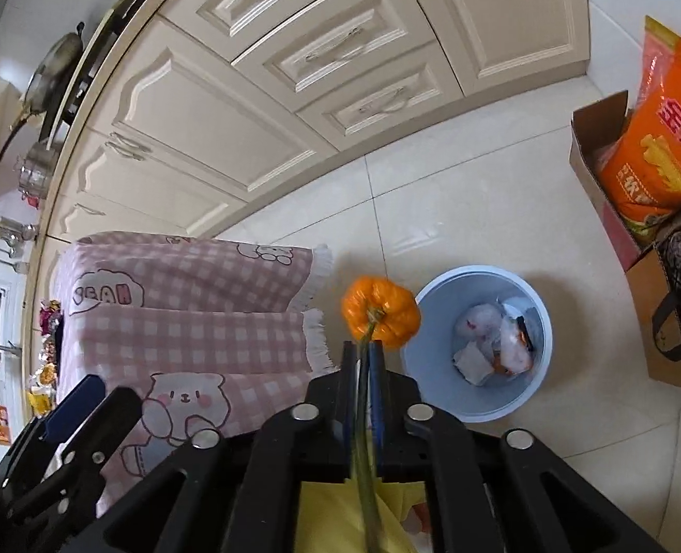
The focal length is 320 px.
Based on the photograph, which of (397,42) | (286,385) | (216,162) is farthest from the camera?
(216,162)

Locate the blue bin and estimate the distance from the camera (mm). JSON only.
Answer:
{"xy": [483, 406], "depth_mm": 460}

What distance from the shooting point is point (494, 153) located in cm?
73.6

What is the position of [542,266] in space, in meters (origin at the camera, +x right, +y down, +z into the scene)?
(0.462, -0.020, 0.629)

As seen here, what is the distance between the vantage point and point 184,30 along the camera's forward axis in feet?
1.453

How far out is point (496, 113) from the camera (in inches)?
29.28

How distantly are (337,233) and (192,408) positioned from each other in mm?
800

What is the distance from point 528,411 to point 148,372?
71.6cm

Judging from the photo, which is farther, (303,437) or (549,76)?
(549,76)

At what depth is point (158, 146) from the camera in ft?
2.470

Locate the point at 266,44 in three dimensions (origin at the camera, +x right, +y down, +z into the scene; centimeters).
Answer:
(-16.4, -48.2, 52.8)

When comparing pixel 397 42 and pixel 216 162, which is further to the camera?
pixel 216 162

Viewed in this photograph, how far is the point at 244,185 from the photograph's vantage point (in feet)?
3.360

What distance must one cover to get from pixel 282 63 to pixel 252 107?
0.154 m

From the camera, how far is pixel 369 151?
0.945 meters

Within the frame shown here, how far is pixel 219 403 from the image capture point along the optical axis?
0.235m

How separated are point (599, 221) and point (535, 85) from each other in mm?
436

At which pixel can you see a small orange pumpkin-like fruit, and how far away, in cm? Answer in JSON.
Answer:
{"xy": [380, 313], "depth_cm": 14.2}

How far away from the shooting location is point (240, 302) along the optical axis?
380 millimetres
